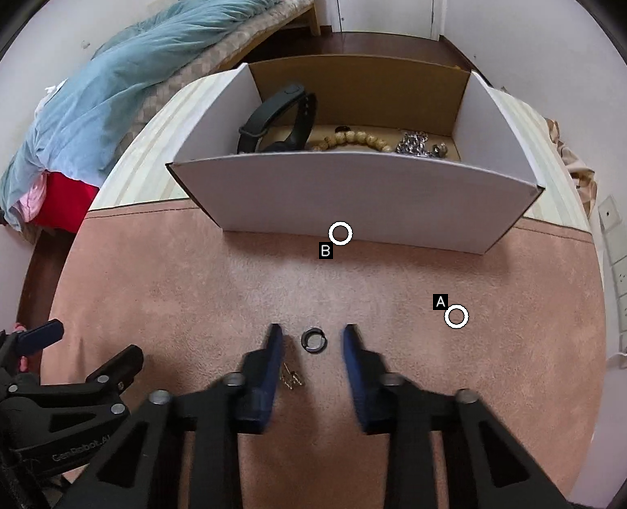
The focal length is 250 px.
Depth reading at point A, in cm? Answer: 12.3 centimetres
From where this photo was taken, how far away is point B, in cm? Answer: 14.6 centimetres
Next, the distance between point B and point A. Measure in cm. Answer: 8.4 centimetres
